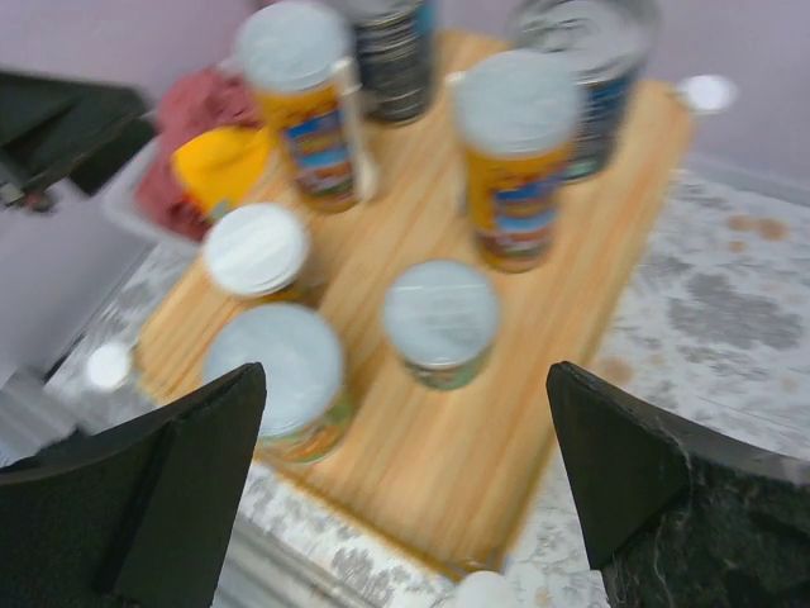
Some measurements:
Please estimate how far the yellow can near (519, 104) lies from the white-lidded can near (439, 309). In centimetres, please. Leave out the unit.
11.6

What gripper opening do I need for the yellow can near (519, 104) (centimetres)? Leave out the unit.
5.5

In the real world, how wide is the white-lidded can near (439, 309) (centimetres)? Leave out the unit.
6.4

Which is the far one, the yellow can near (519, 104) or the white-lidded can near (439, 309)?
white-lidded can

